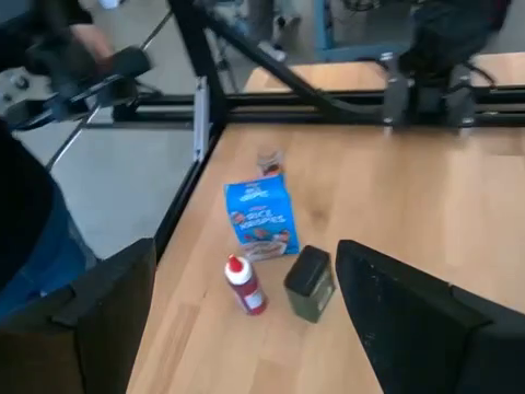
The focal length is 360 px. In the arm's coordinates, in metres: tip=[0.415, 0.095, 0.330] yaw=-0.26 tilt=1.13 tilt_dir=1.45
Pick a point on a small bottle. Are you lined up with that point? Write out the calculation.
Small bottle: at (243, 280)
Where the gripper would land, going straight down: below the picture
Offset right in the picture ≈ -0.057 m
Offset up in the picture ≈ 0.136 m
Picture right, in the arm's axes = (cos(yaw), sin(yaw)) = (cos(-0.26), sin(-0.26)) = (0.966, -0.257)
Picture up, in the arm's axes = (-sin(yaw), cos(yaw)) = (0.257, 0.966)
Move = offset right × picture right + offset up × picture up = -0.057 × (0.966, -0.257) + 0.136 × (0.257, 0.966) = (-0.020, 0.146) m
Goal = tip + move = (0.415, 0.095) + (-0.020, 0.146) = (0.395, 0.241) m
Distance to move = √((-0.020)² + 0.146²) = 0.147 m
Lined up (within 0.02 m)? 0.147 ≥ 0.02, so no
